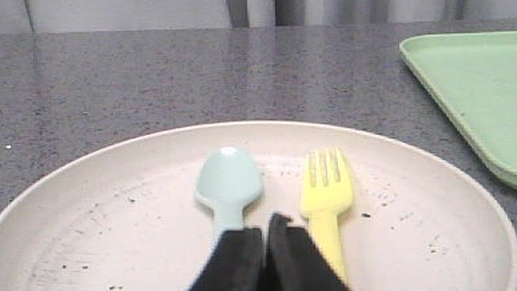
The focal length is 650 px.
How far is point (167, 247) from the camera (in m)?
0.285
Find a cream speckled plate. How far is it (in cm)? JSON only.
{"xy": [88, 268], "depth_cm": 27.0}
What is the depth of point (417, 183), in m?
0.307
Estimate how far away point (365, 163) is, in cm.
32.9
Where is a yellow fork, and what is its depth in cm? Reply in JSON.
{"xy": [327, 200], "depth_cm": 30.4}
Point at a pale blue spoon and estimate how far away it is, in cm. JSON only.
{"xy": [229, 186], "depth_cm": 31.6}
